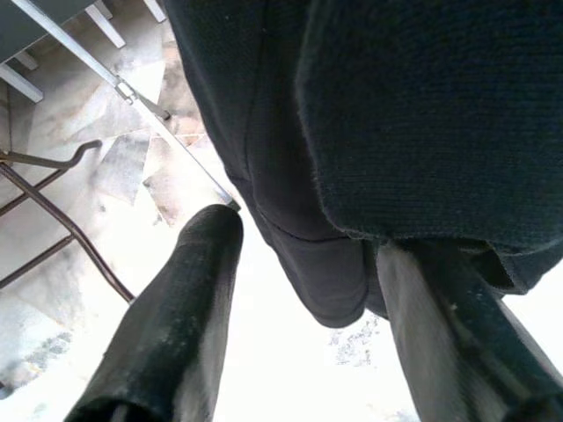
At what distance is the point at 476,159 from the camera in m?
0.061

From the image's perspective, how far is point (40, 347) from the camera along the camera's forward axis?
88.9 centimetres

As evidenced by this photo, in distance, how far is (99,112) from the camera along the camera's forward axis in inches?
44.20

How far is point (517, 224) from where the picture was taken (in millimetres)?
65

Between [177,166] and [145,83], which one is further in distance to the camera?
[145,83]

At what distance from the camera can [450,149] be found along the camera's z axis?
0.061m

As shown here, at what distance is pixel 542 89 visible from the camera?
5.4 cm

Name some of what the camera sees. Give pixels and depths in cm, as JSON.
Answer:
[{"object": "dark cloth", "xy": [395, 114], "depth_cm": 6.1}]

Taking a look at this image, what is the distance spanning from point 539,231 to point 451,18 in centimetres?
4.2

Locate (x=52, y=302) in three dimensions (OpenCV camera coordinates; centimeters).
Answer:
(-60.3, 23.3, 93.1)

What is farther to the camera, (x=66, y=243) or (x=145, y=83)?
(x=145, y=83)

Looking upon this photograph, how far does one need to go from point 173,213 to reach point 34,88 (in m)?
0.793

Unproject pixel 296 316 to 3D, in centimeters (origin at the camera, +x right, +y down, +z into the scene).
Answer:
(3.4, 21.1, 72.9)

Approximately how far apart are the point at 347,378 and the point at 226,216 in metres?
0.672

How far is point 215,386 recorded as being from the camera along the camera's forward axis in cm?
7.4

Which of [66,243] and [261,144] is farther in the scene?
[66,243]

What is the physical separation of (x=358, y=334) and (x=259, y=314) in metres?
0.209

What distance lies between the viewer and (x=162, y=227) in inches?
35.27
